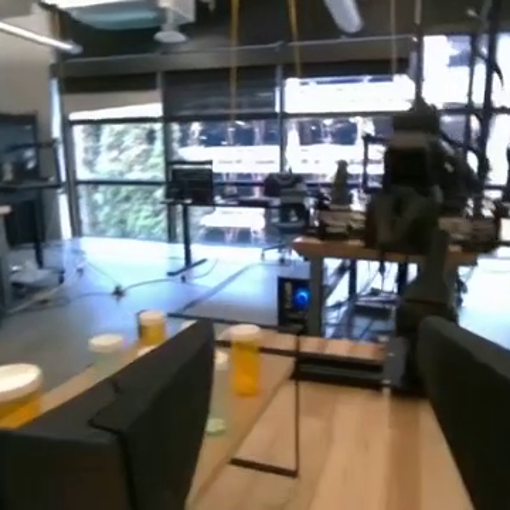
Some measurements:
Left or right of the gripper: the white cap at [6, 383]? left
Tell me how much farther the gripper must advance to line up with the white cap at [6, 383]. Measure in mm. about 165 mm
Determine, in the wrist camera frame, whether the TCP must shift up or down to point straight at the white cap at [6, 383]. down
